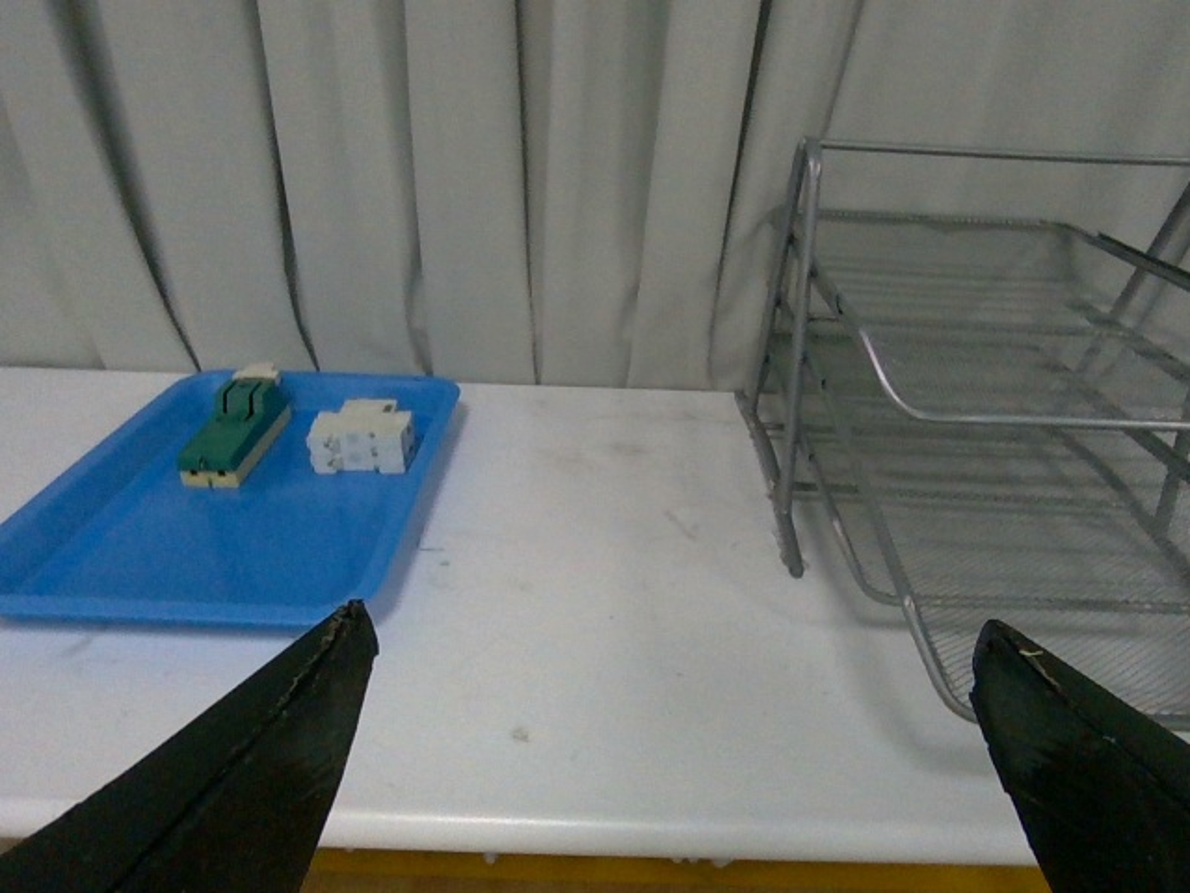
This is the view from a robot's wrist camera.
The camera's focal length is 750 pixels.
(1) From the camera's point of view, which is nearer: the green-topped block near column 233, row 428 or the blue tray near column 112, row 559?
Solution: The blue tray.
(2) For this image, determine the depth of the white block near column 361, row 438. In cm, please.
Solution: 59.5 cm.
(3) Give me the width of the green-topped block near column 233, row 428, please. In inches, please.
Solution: 2.2 in.
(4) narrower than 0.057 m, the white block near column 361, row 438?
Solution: No.
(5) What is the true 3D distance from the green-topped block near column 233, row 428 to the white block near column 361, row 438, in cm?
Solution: 11.6 cm.
